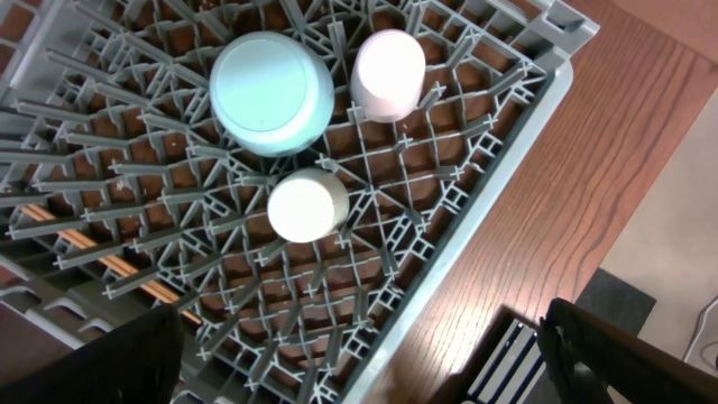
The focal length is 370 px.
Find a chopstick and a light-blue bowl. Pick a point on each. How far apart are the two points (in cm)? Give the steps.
Chopstick: pixel (34, 211), depth ≈ 41.4 cm
Light-blue bowl: pixel (270, 79), depth ≈ 31.8 cm
Difference across the image ≈ 31.8 cm
Depth difference = 41.4 − 31.8 = 9.6 cm
Straight-line distance = √(difference across the image² + depth difference²) = √(31.8² + 9.6²) = 33.2 cm
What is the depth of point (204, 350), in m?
0.385
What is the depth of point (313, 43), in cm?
39.8
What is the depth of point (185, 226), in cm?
41.9
